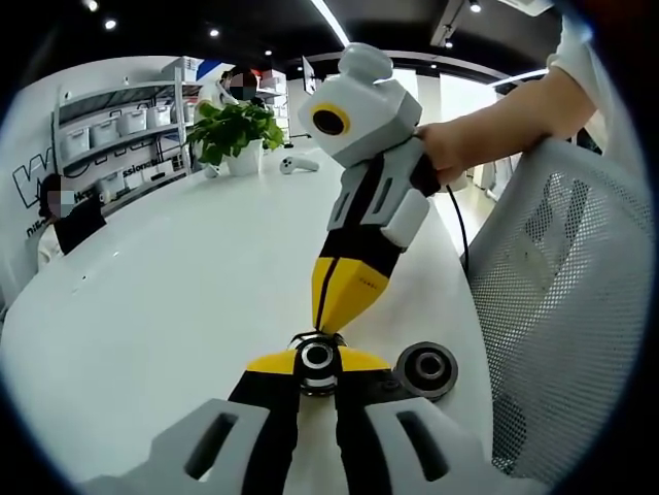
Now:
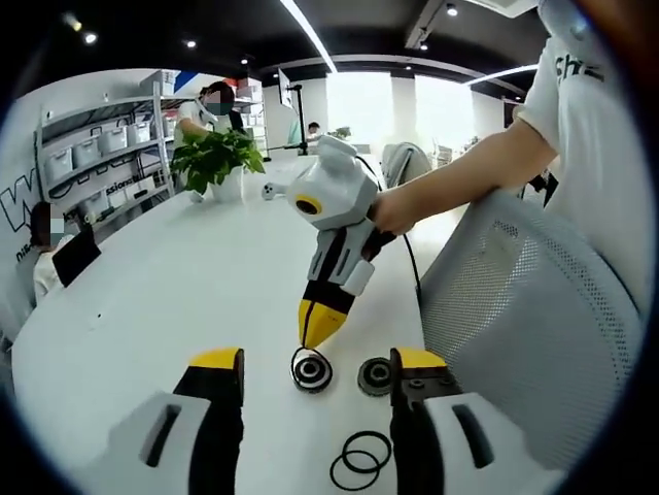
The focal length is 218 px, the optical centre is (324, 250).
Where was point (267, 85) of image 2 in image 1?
[291, 78]
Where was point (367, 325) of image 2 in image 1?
[404, 300]
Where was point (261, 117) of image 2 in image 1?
[284, 108]
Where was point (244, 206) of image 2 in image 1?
[261, 181]
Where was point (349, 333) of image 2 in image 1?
[380, 309]
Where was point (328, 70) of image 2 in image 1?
hidden
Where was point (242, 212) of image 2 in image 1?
[259, 187]
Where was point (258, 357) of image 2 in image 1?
[247, 333]
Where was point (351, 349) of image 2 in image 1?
[383, 330]
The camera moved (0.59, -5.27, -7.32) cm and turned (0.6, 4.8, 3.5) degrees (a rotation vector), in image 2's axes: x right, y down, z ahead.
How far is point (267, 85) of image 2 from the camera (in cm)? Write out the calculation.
Match in image 1: (291, 78)
Lens distortion: too large to triangulate
Depth by eye ≈ 449.7 cm
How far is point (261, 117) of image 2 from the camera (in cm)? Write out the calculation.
Match in image 1: (284, 108)
Lens distortion: too large to triangulate
Depth by eye ≈ 401.1 cm
